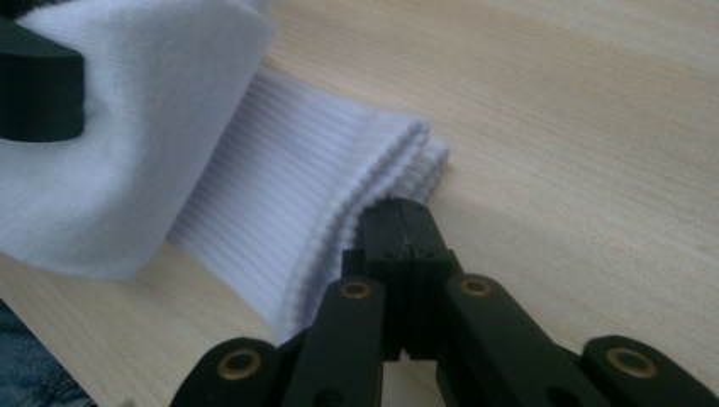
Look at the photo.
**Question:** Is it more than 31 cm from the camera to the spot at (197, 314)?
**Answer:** no

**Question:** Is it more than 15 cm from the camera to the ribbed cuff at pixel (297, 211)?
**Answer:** no

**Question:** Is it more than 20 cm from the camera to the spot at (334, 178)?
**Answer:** no

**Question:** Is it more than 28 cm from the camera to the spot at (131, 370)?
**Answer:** no

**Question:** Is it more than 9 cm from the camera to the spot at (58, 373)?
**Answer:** yes

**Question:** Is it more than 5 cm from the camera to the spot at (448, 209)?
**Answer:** yes

